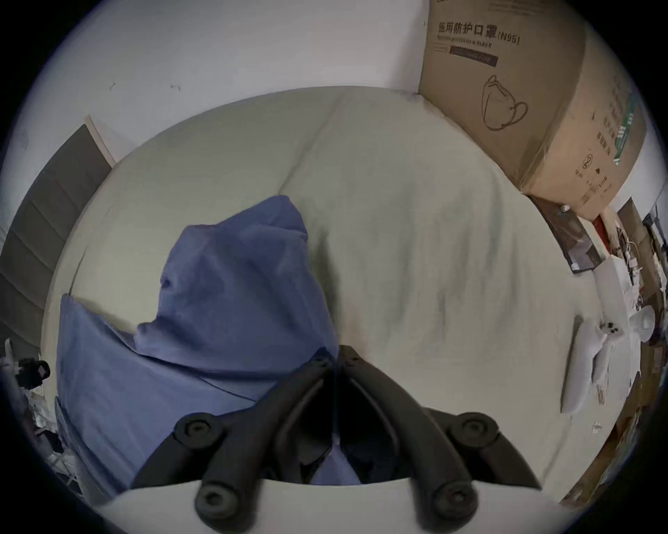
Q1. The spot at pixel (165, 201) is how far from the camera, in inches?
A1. 8.8 inches

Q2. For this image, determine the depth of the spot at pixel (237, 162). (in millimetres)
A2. 249 millimetres

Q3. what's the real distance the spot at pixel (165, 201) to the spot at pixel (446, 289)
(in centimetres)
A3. 38.5 centimetres

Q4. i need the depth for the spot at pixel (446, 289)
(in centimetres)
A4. 14.9 centimetres

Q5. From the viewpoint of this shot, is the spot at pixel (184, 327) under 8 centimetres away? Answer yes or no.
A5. no

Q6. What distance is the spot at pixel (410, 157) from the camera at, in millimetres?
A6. 240 millimetres

